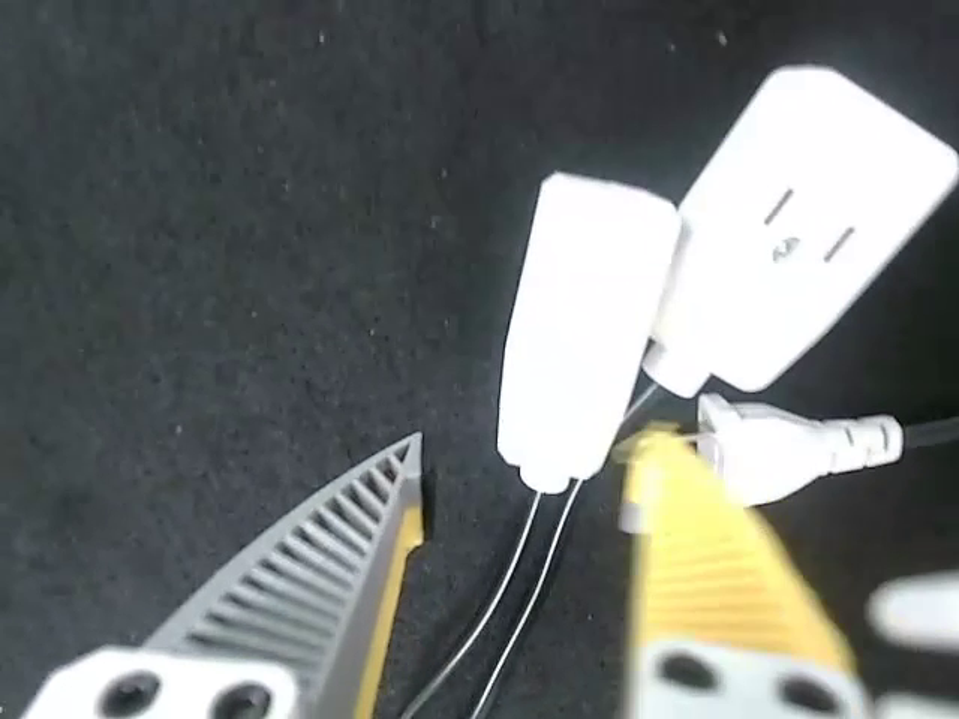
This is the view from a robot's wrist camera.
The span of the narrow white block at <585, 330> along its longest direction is 2.3 inches.
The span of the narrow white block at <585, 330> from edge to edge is 0.9 inches.
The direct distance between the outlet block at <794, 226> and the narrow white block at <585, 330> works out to 1.5 inches.
